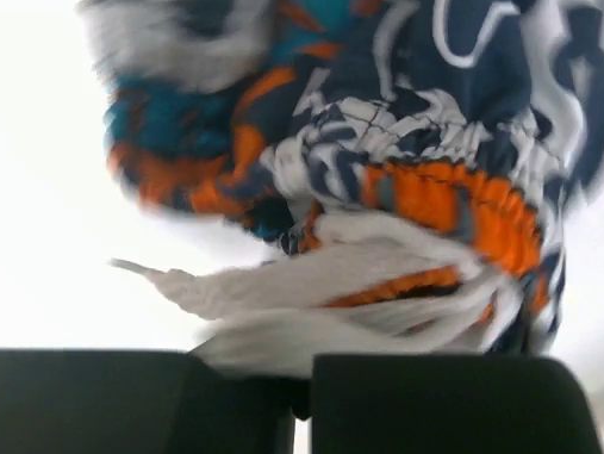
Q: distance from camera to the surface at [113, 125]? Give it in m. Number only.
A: 0.177
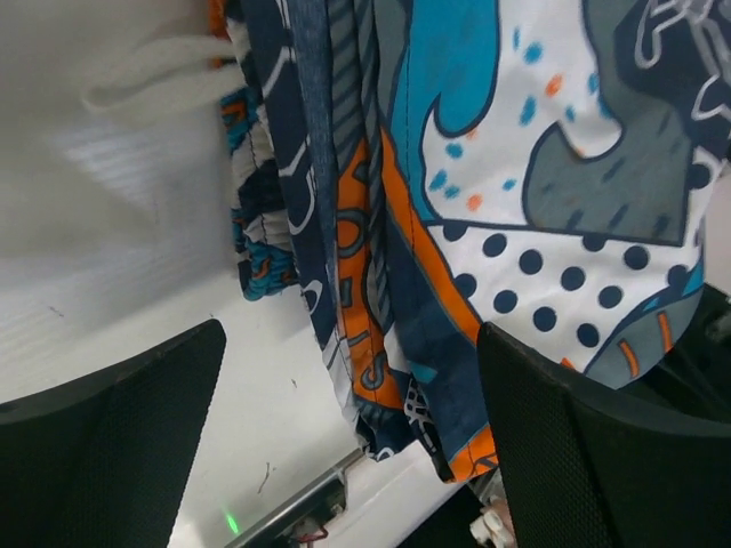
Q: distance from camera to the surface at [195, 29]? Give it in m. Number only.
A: 0.126
